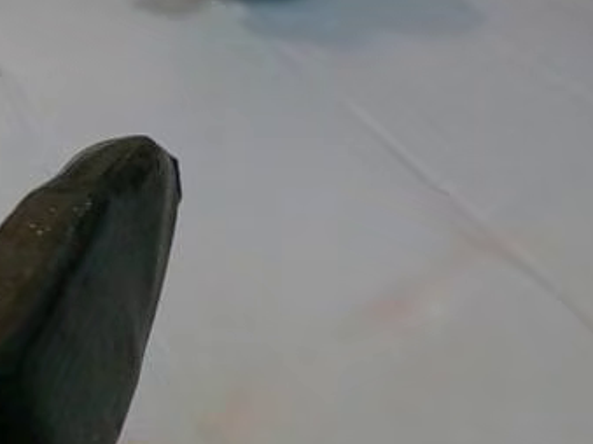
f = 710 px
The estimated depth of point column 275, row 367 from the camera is 168 mm.
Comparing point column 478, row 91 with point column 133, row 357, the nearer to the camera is point column 133, row 357.
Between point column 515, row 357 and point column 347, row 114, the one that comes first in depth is point column 515, row 357.
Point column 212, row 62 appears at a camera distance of 284 mm.
